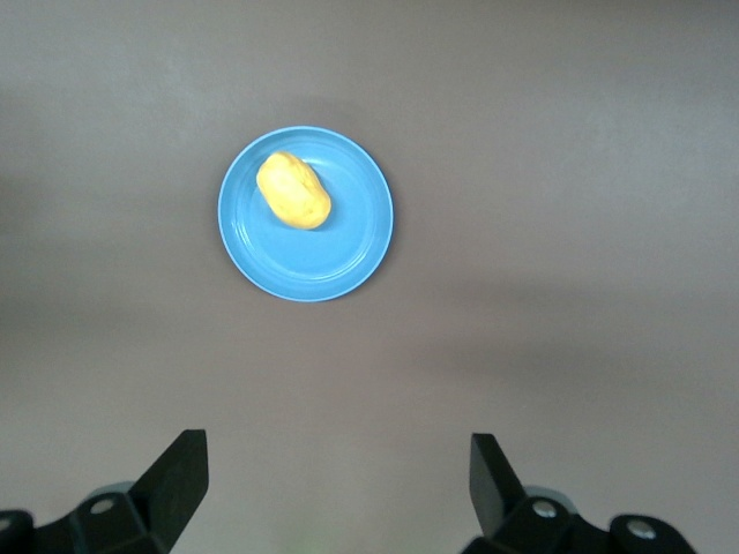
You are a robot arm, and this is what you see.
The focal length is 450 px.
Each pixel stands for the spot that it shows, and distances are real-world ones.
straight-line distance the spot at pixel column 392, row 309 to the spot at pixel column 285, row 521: 345 mm
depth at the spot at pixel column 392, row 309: 559 mm
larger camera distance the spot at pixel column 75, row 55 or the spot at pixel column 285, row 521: the spot at pixel column 285, row 521
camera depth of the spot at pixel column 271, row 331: 565 mm
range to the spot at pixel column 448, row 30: 490 mm
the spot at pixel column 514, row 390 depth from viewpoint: 584 mm
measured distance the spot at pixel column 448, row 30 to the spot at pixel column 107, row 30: 375 mm
